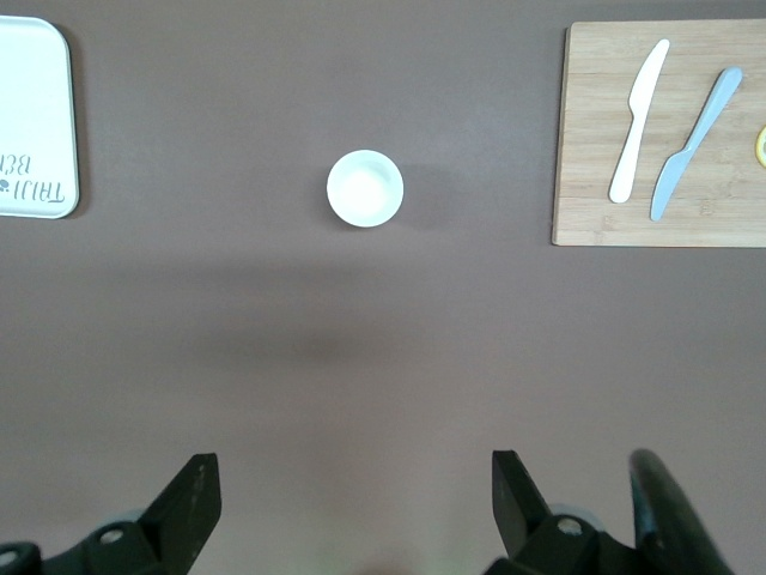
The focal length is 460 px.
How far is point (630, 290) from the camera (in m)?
0.552
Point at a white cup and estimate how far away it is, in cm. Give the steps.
Pixel: (365, 185)
Opposite edges: (365, 150), (365, 227)
Size in pixels = 227 − 150 = 77 px
Actual size ≈ 7.6 cm
Distance from the camera = focal length × actual size / size in pixels = 460 × 7.6 / 77 = 45.4 cm
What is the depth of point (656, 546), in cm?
9.9
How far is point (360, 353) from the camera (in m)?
0.580
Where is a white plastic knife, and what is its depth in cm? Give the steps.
Pixel: (644, 84)
Opposite edges: (615, 202), (656, 44)
Size in pixels = √((656 − 615)² + (202 − 44)²) = 163 px
Actual size ≈ 16.8 cm
Distance from the camera = focal length × actual size / size in pixels = 460 × 16.8 / 163 = 47.4 cm
